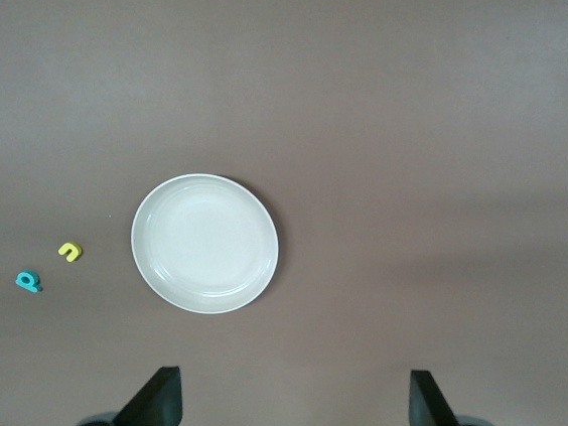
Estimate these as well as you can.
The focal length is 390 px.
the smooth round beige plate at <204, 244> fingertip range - 41.8 centimeters
